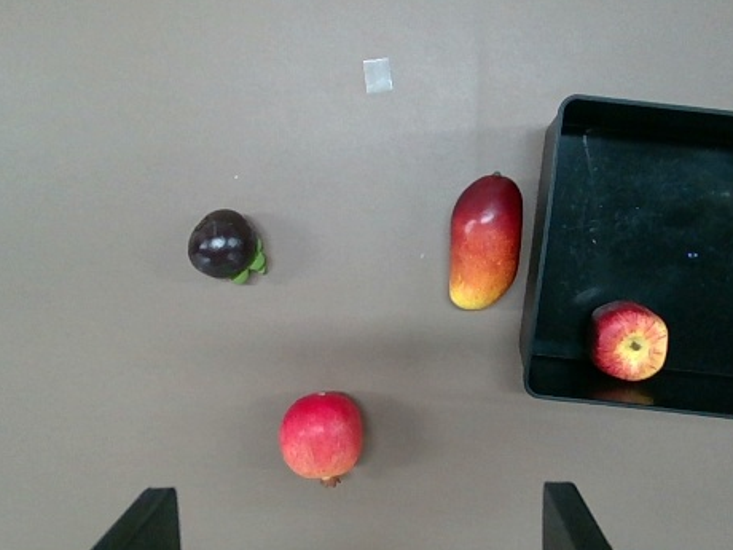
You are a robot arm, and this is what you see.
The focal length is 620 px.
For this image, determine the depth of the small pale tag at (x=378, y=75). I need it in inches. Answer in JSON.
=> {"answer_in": 22.2}
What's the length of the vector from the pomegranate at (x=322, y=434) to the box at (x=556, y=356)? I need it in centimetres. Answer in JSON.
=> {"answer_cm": 23.3}
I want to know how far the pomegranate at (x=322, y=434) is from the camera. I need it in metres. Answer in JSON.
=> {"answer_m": 0.556}
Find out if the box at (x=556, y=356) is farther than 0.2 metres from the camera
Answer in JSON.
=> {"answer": true}
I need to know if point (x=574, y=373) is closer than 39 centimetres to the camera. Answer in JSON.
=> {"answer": false}
